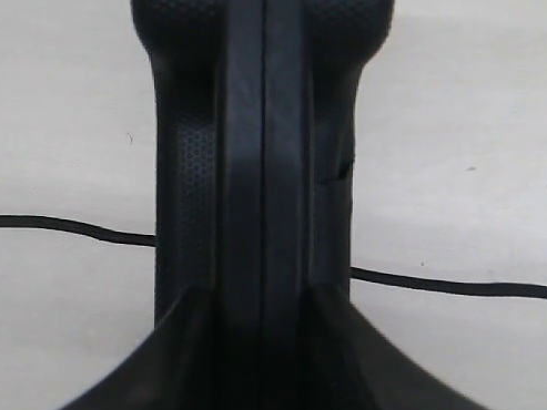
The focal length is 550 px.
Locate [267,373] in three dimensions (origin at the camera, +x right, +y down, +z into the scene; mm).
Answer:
(-1, 32, 104)

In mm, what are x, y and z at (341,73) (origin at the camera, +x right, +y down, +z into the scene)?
(15, -30, 127)

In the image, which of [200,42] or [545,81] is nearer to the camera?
[200,42]

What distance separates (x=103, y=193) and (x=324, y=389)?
28.7 cm

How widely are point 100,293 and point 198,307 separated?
252 millimetres

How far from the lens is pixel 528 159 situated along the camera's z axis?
33.4 cm

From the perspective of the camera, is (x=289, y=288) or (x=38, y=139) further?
(x=38, y=139)

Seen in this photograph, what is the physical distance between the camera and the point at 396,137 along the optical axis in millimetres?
335

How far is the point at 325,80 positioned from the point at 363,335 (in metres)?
0.06

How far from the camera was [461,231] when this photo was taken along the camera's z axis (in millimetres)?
334

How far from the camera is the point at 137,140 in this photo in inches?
13.24

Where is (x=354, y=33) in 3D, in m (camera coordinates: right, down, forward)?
(0.017, -0.037, 0.118)

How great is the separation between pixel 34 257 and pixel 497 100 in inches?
11.70

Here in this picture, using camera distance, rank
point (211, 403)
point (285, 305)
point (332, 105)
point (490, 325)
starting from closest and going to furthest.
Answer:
point (211, 403) < point (285, 305) < point (332, 105) < point (490, 325)

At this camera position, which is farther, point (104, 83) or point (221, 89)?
point (104, 83)

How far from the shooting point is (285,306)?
0.346 feet

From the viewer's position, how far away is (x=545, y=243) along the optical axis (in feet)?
1.09

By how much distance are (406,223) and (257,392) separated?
0.24m

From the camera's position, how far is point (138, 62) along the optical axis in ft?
1.11

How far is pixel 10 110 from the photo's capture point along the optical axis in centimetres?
33.7

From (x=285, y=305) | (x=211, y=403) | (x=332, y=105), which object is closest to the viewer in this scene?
(x=211, y=403)

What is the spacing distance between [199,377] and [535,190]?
306mm

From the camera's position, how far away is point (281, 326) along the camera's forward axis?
94mm
